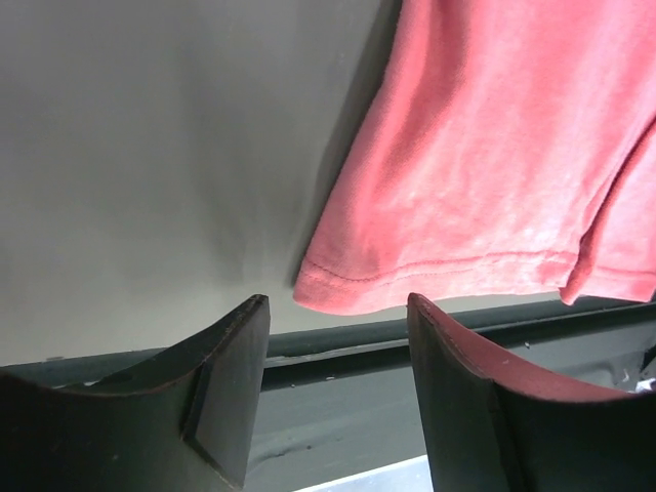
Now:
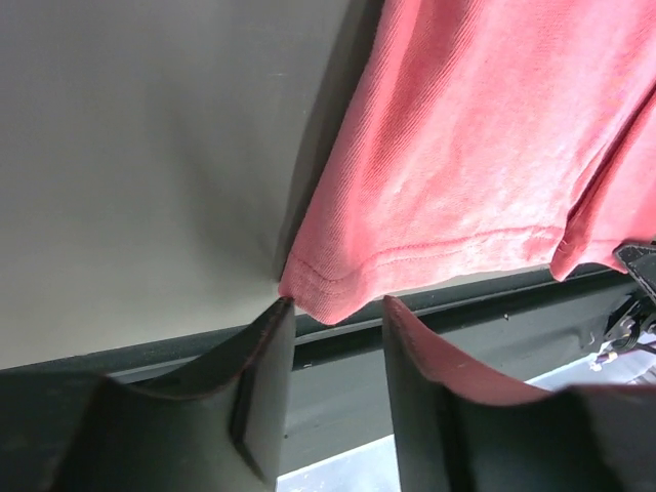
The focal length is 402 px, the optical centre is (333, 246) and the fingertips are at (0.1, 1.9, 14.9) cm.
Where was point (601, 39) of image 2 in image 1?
[594, 80]
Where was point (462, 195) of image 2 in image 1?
[473, 216]
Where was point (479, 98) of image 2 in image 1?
[482, 130]
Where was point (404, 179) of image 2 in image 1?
[415, 198]
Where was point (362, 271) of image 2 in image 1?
[379, 281]
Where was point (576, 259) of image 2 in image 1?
[582, 283]
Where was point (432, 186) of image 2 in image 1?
[443, 205]
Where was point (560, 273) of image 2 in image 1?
[567, 296]
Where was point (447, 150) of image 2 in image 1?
[455, 174]
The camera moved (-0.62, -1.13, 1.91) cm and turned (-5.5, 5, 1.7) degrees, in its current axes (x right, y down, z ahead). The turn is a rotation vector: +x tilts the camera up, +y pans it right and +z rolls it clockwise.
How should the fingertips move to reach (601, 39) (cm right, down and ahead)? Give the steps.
Match in image 1: (594, 80)
Lens distortion: small
Corrected for the turn = (594, 80) rotated by (5.5, -5, -1.7) degrees = (552, 36)
Shift in x = 552 − 601 = -49 px
Pixels from centre = 552 − 333 = 219 px
Depth = (focal length × move right − pixels from centre × move ahead) / shift = (402 × (-0.62) − 219 × 1.91) / (-49) = (-249.24 − 418.29) / (-49) = -667.53 / (-49) = 13.6 cm
Right of the camera ≈ 9.2 cm
Down from the camera ≈ -7.1 cm
Offset = (right, down, depth) − fingertips = (9.2, -7.1, 13.6) − (0.1, 1.9, 14.9) = (9.1, -9.0, -1.3) cm
Between the fingers? no
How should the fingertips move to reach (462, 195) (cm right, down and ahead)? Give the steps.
Match in image 1: (473, 216)
Lens distortion: small
Corrected for the turn = (473, 216) rotated by (5.5, -5, -1.7) degrees = (435, 174)
Shift in x = 435 − 462 = -27 px
Pixels from centre = 435 − 333 = 102 px
Depth = (focal length × move right − pixels from centre × move ahead) / shift = (402 × (-0.62) − 102 × 1.91) / (-27) = (-249.24 − 194.82) / (-27) = -444.06 / (-27) = 16.4 cm
Right of the camera = (x − centre x) × depth / focal length = (462 − 333) × 16.4 / 402 = 5.3 cm
Down from the camera = (y − centre y) × depth / focal length = (195 − 246) × 16.4 / 402 = -2.1 cm
Offset = (right, down, depth) − fingertips = (5.3, -2.1, 16.4) − (0.1, 1.9, 14.9) = (5.2, -4.0, 1.5) cm
Between the fingers? no
